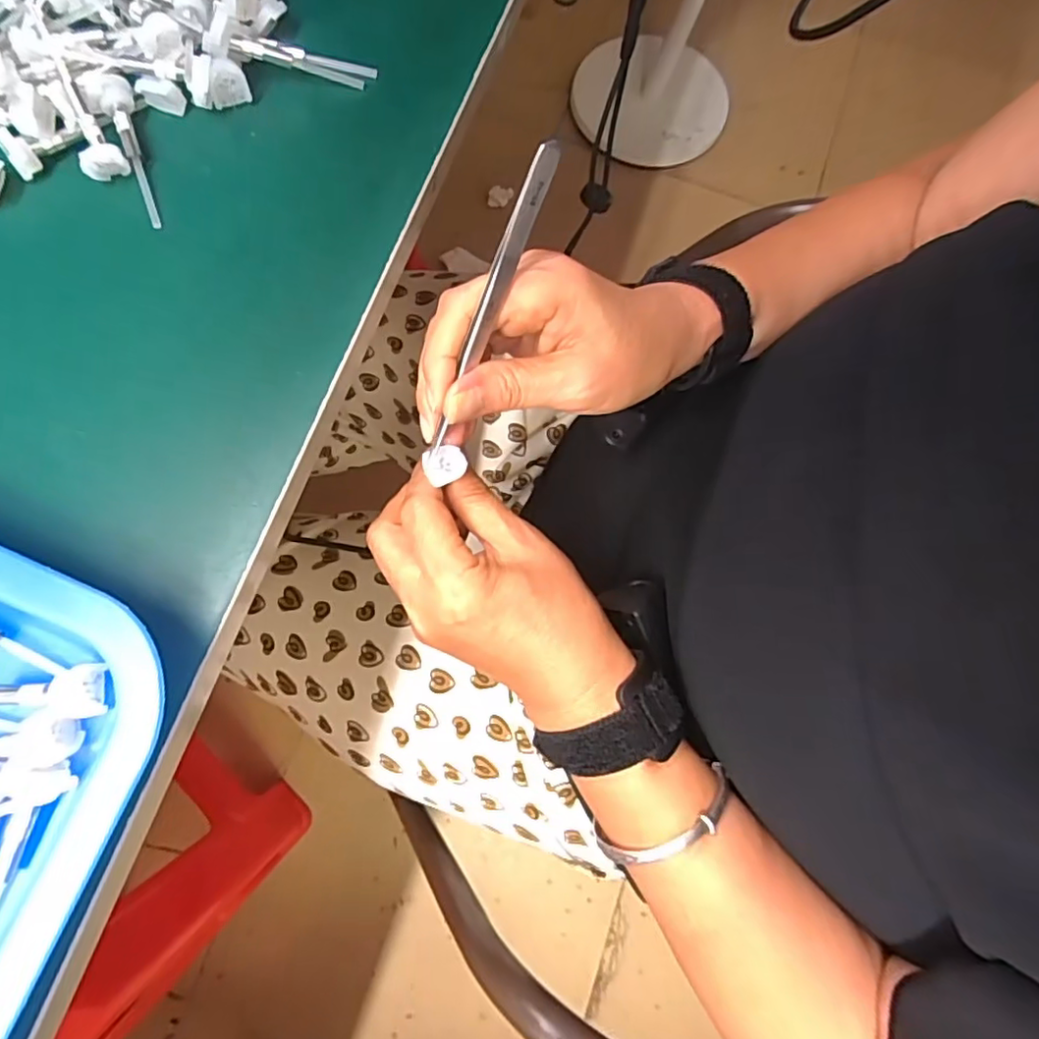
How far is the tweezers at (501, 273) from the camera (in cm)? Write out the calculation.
Opposite edges: (553, 140), (459, 377)
True size across the view ≈ 10.0 cm
Size in the image = √((553 - 459)² + (377 - 140)²) = 255 px
Focal length ≈ 590 px
Distance from the camera = focal length · true size / size in the image = 590 · 10.0 / 255 = 23.1 cm
